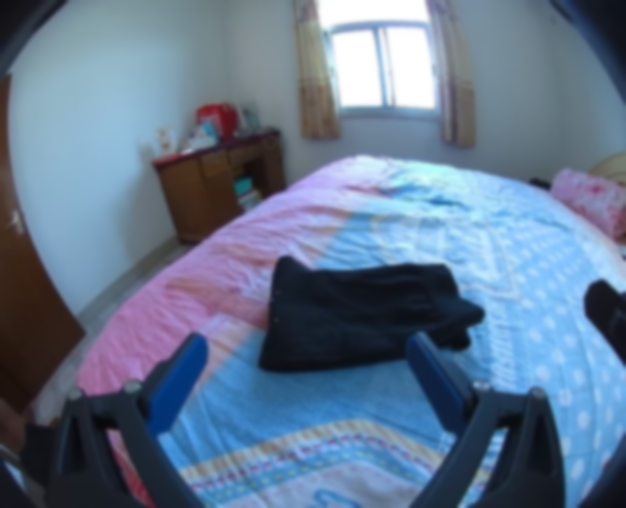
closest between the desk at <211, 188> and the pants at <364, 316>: the pants
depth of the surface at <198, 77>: 1.72m
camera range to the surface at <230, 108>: 2.04m
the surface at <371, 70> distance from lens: 1.68m
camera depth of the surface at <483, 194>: 0.75m
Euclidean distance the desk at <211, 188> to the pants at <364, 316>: 1.72m
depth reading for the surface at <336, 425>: 0.20m
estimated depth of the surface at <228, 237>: 0.55m
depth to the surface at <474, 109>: 1.36m
